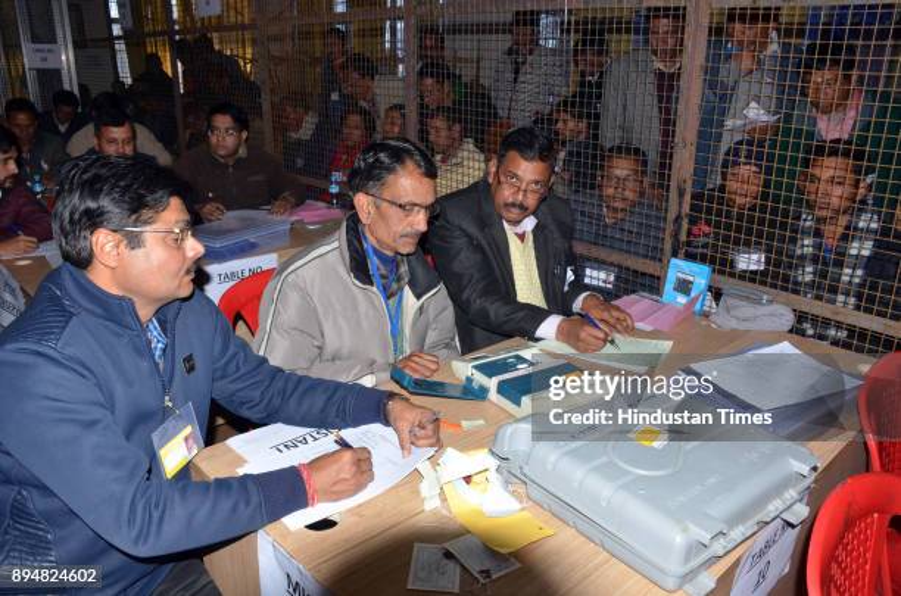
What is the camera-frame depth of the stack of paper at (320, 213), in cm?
428.1
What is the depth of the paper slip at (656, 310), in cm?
247.1
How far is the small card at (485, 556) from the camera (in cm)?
118.9
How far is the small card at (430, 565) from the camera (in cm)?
116.1
